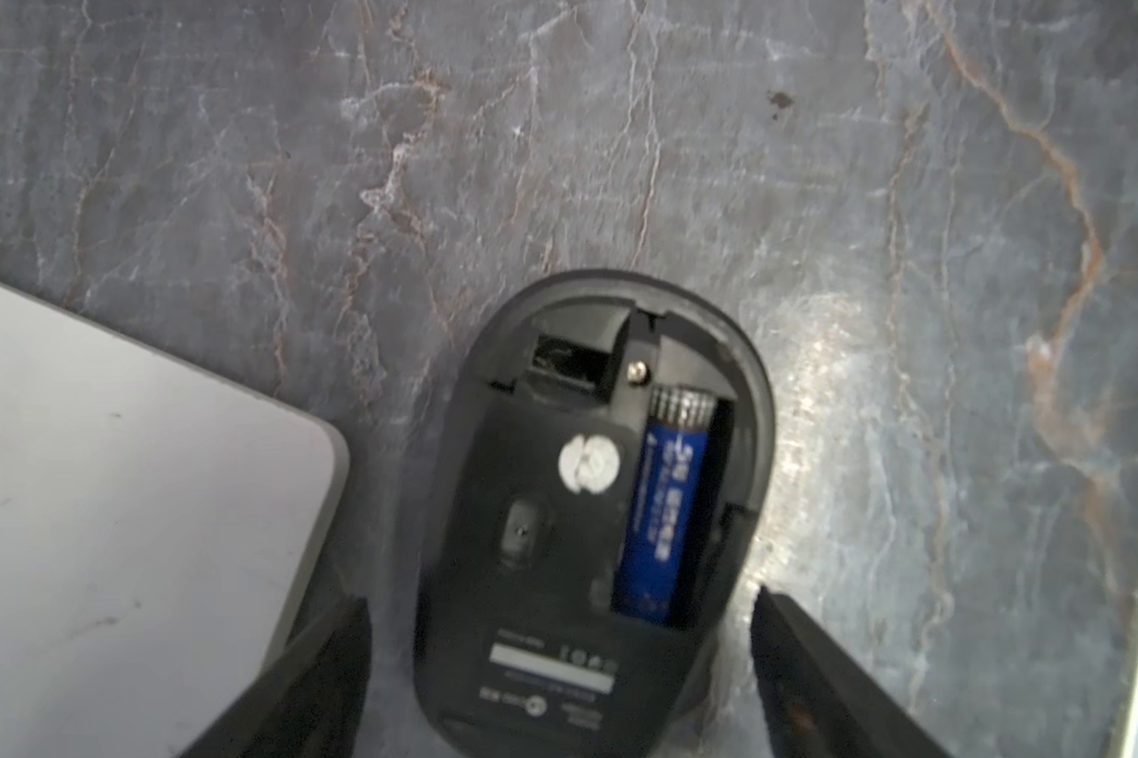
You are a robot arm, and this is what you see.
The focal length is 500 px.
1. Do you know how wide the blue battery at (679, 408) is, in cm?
1.1
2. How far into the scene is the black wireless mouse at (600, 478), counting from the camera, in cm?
9.2
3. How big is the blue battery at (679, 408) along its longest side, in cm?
4.2
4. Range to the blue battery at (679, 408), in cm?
9.3
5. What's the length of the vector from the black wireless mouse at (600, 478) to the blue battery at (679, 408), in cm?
1.9
